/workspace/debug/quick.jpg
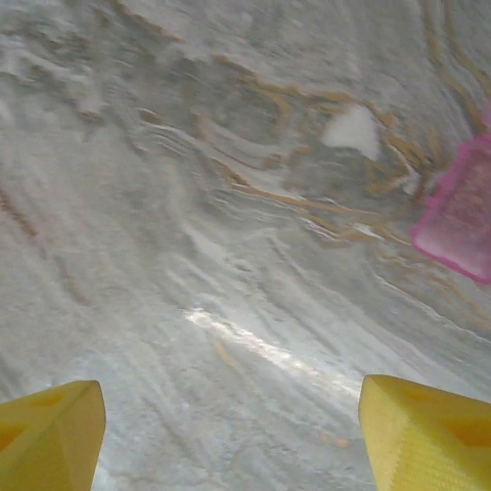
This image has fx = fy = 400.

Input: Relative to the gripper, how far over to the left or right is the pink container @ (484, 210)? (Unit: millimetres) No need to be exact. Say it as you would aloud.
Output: Eighty-six millimetres to the right.
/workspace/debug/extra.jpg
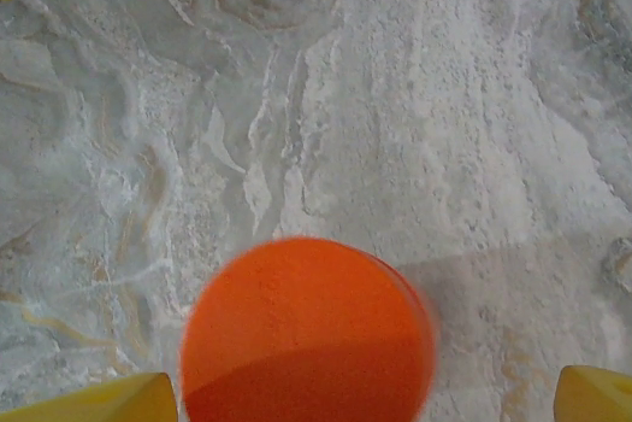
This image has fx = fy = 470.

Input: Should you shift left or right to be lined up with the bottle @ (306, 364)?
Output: Left.
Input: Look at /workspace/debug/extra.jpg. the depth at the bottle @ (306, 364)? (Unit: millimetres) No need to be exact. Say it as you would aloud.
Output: One hundred two millimetres.
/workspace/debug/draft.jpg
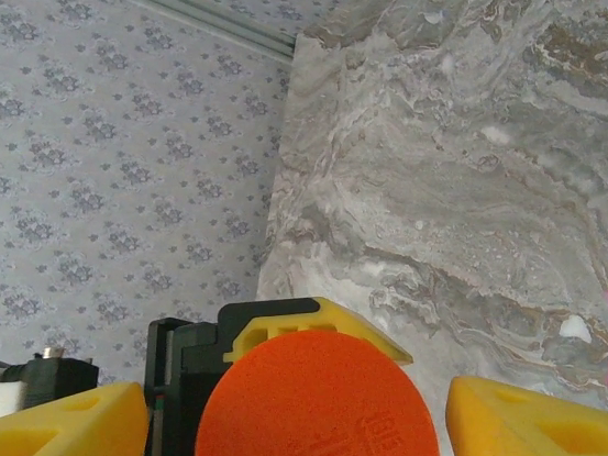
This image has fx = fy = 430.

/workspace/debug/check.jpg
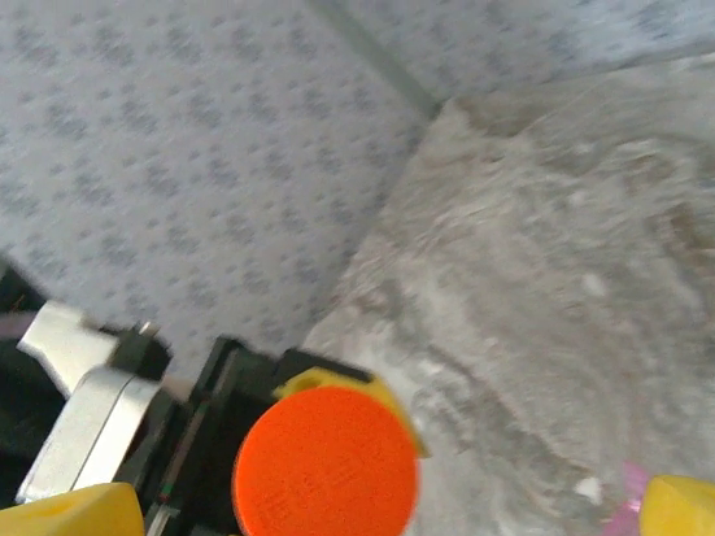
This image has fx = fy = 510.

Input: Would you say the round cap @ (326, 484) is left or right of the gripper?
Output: Left.
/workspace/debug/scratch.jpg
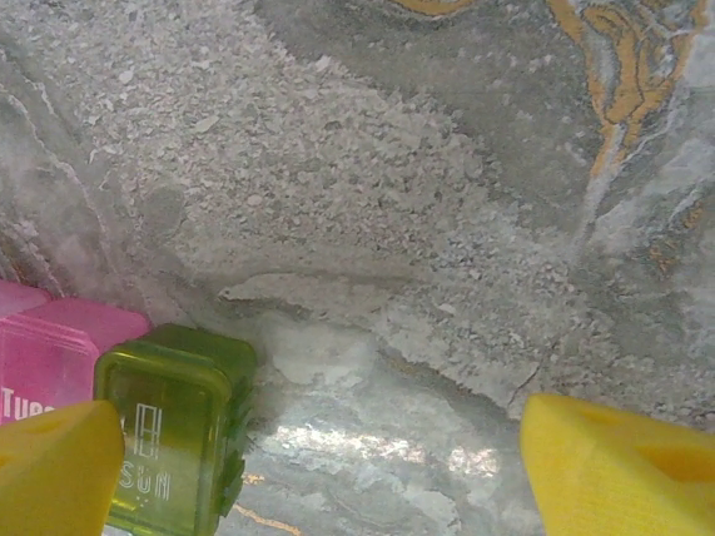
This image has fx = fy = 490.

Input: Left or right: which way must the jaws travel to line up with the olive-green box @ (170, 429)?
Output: Left.
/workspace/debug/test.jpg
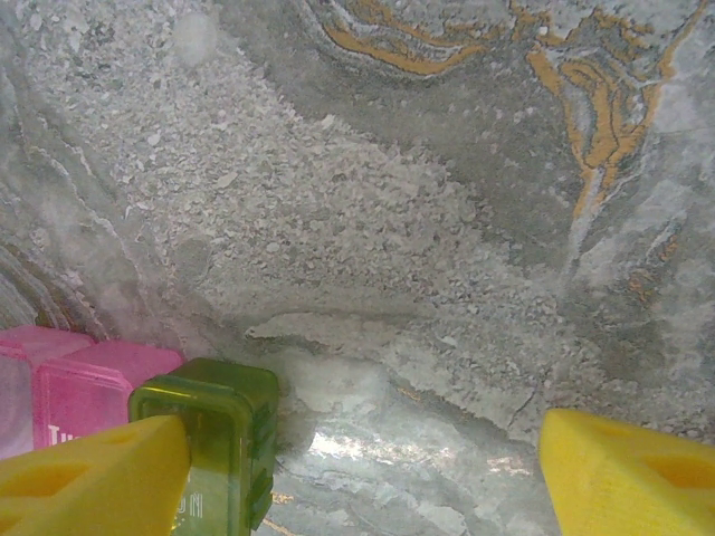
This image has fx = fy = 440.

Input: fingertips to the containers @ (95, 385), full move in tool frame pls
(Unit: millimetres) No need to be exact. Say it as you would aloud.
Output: Sixty-three millimetres to the left / three millimetres up / eleven millimetres forward.
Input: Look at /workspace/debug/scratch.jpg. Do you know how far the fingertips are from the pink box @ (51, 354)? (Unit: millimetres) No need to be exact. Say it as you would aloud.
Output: Fifty-nine millimetres.
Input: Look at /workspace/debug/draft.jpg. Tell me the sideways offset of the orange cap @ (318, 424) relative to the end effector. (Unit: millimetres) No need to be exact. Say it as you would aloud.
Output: Four millimetres to the right.
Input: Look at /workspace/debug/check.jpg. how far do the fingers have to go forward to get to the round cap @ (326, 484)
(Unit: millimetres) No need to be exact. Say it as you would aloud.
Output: Thirty-three millimetres.
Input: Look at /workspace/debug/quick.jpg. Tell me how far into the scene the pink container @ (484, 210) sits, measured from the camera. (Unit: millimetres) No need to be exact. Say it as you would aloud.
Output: One hundred thirty-five millimetres.
